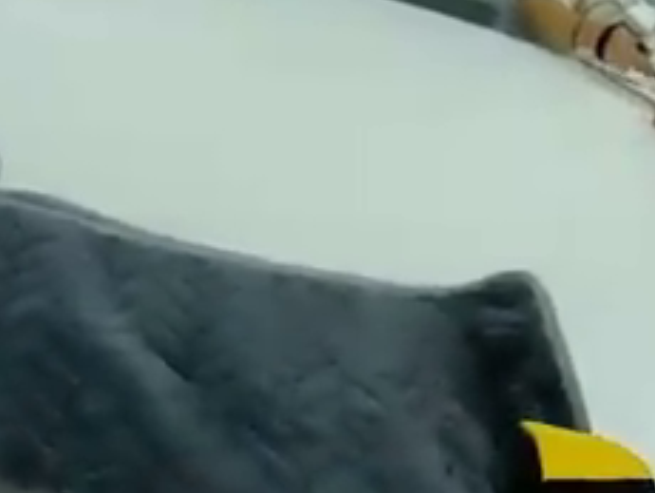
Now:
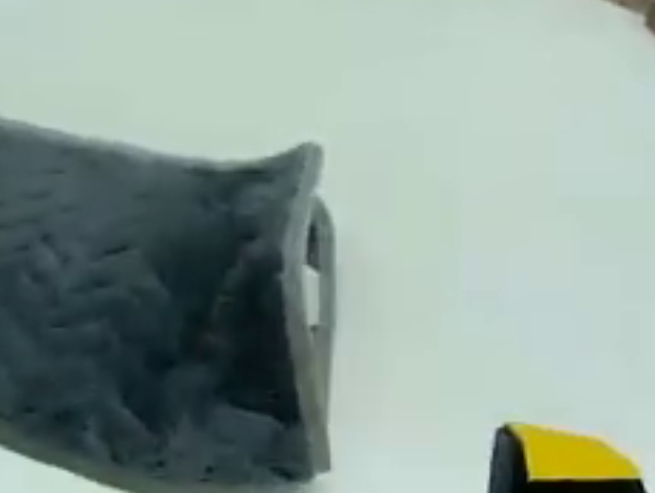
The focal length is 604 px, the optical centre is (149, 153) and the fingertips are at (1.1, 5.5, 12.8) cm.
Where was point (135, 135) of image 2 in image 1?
[164, 218]
